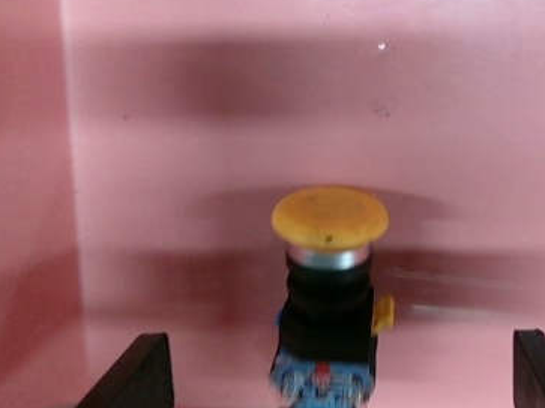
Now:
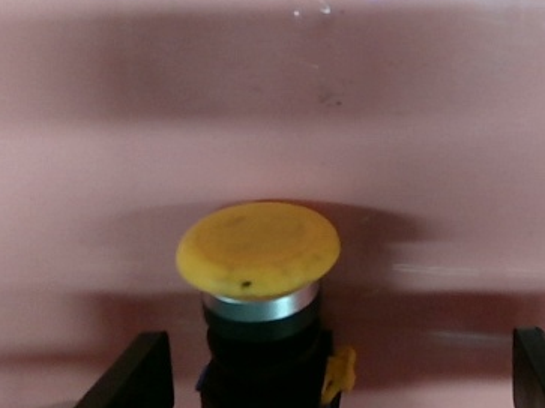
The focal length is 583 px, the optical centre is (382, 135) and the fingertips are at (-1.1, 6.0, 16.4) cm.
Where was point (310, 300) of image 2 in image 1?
[365, 258]
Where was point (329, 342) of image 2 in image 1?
[372, 295]
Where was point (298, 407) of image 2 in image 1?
[354, 335]
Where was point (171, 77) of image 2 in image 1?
[261, 90]
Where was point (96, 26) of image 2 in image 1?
[207, 50]
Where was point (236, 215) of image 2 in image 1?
[310, 194]
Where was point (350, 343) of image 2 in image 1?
[390, 293]
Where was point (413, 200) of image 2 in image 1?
[440, 187]
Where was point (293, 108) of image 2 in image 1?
[352, 115]
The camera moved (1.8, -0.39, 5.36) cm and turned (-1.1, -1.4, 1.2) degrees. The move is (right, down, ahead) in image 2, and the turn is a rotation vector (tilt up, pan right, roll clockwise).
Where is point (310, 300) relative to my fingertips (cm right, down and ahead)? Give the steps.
In image 1: (365, 258)
Lens distortion: small
With the camera's turn undone = (365, 258) rotated by (1.1, 1.4, -1.2) degrees = (382, 246)
Disparity in x = 382 - 310 = 72 px
Pixels from centre = 382 - 382 = 0 px
Depth = (focal length * move right - pixels from centre * move ahead) / disparity = (583 * 1.8 - 0 * 5.36) / 72 = (1049.4 - 0) / 72 = 1049.4 / 72 = 14.6 cm
Right of the camera = (x - centre x) * depth / focal length = (310 - 382) * 14.6 / 583 = -1.8 cm
Down from the camera = (y - centre y) * depth / focal length = (300 - 135) * 14.6 / 583 = 4.1 cm
Offset = (right, down, depth) - fingertips = (-1.8, 4.1, 14.6) - (-1.1, 6.0, 16.4) = (-0.7, -1.9, -1.8) cm
If I closed now, would that point be between the fingertips? no
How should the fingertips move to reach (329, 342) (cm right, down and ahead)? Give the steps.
In image 1: (372, 295)
Lens distortion: small
With the camera's turn undone = (372, 295) rotated by (1.1, 1.4, -1.2) degrees = (389, 283)
Disparity in x = 389 - 329 = 60 px
Pixels from centre = 389 - 382 = 7 px
Depth = (focal length * move right - pixels from centre * move ahead) / disparity = (583 * 1.8 - 7 * 5.36) / 60 = (1049.4 - 37.52) / 60 = 1011.88 / 60 = 16.9 cm
Right of the camera = (x - centre x) * depth / focal length = (329 - 382) * 16.9 / 583 = -1.5 cm
Down from the camera = (y - centre y) * depth / focal length = (342 - 135) * 16.9 / 583 = 6.0 cm
Offset = (right, down, depth) - fingertips = (-1.5, 6.0, 16.9) - (-1.1, 6.0, 16.4) = (-0.4, 0.0, 0.5) cm
If I closed now, would that point be between the fingertips? yes
